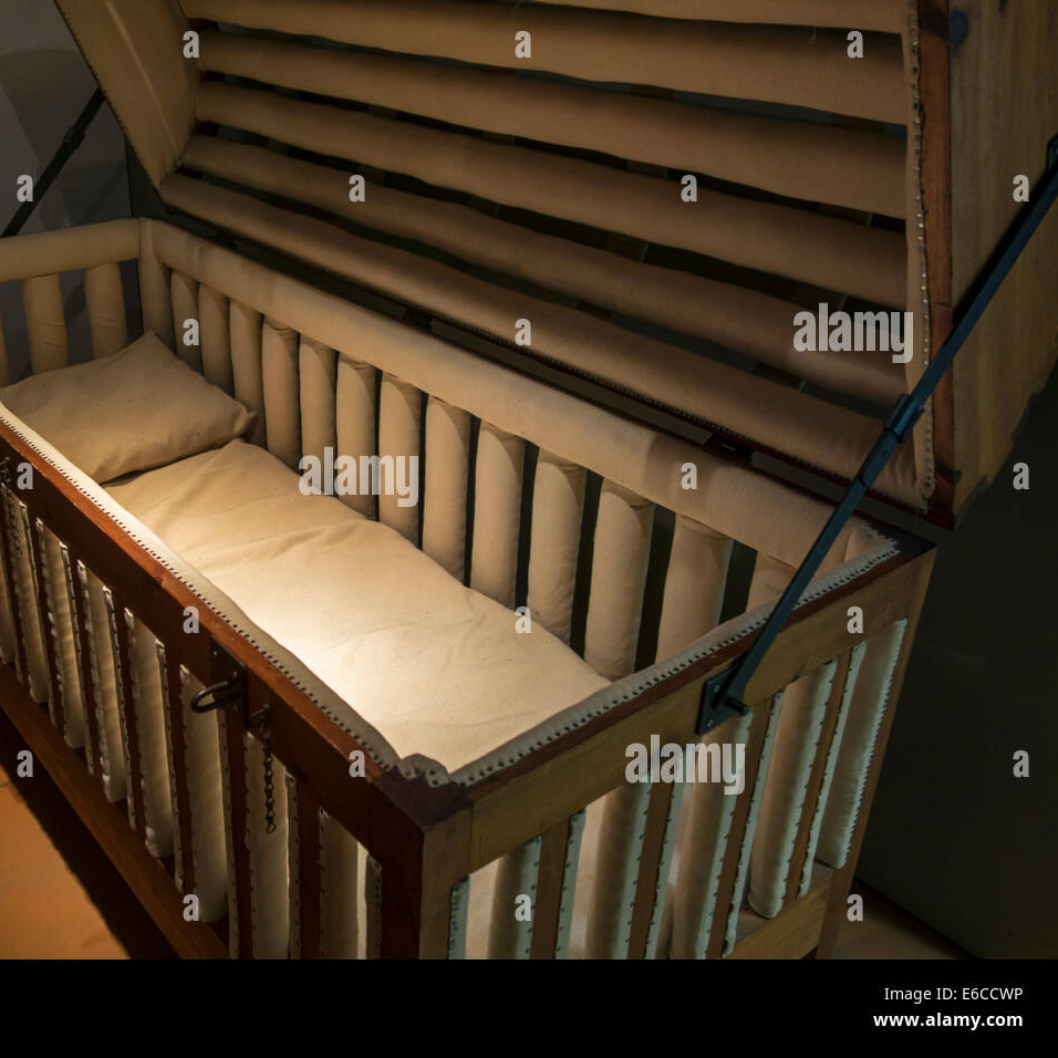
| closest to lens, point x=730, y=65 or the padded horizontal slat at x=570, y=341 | Point x=730, y=65 |
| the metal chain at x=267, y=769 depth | 2.17 m |
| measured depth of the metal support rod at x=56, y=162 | 3.80 m |
